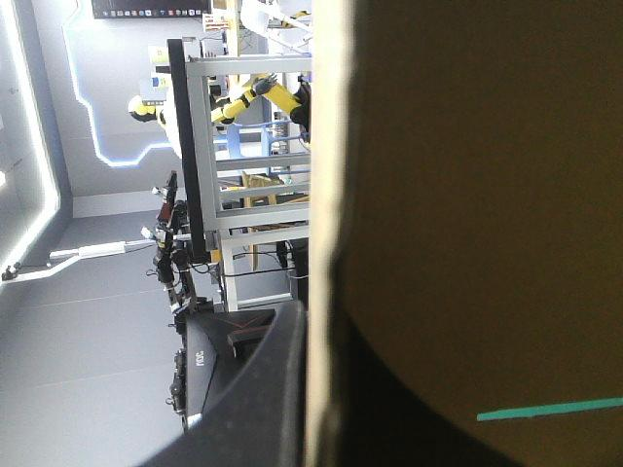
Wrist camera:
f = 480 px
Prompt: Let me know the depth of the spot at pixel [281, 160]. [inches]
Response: 119

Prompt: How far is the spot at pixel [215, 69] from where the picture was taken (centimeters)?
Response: 184

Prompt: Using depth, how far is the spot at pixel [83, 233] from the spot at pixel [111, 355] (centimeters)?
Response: 207

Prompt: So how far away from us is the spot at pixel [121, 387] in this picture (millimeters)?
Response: 3871

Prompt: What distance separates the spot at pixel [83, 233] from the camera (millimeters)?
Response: 5734

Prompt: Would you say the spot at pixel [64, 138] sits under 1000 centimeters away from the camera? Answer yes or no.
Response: yes

